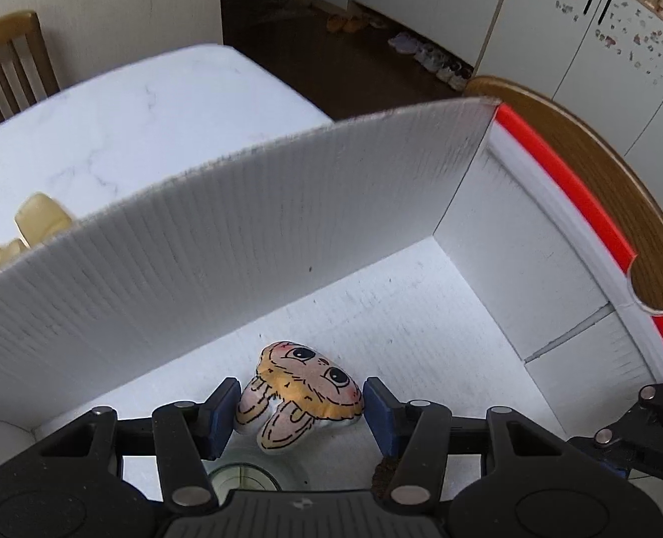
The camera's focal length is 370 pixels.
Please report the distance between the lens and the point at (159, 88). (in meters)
Roughly 0.301 m from the viewpoint.
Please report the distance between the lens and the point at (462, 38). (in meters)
Roughly 1.557 m from the viewpoint.
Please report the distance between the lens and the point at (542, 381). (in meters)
Roughly 0.191 m from the viewpoint.
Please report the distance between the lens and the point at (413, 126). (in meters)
Roughly 0.139 m from the viewpoint.
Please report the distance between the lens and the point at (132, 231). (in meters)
Roughly 0.102 m from the viewpoint.
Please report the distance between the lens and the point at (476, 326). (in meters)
Roughly 0.212 m from the viewpoint.
